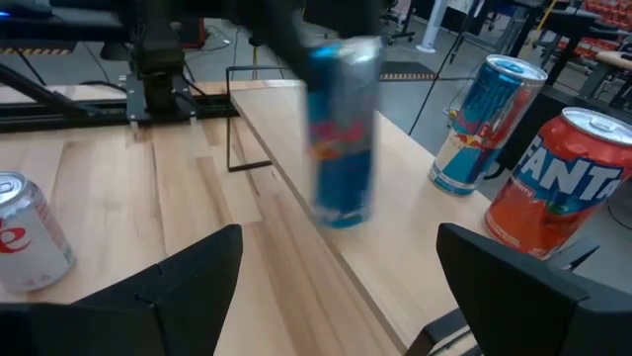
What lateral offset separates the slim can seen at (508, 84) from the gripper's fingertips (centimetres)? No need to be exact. Best guess: 16 centimetres right.
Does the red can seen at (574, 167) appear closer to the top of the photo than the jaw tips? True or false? True.
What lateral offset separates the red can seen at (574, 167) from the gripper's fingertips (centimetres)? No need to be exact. Best guess: 18 centimetres right.
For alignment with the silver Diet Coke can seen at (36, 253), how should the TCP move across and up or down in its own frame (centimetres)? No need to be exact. The gripper should go 29 centimetres left and 13 centimetres down.
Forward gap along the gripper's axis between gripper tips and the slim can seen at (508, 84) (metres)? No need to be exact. About 0.19 metres, forward only.
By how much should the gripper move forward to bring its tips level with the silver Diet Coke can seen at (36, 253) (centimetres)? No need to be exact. 18 centimetres along the approach axis.
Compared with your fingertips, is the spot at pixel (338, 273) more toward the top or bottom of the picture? The spot at pixel (338, 273) is nearer the bottom of the picture than the fingertips.
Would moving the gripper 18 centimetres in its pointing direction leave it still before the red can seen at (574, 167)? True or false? False
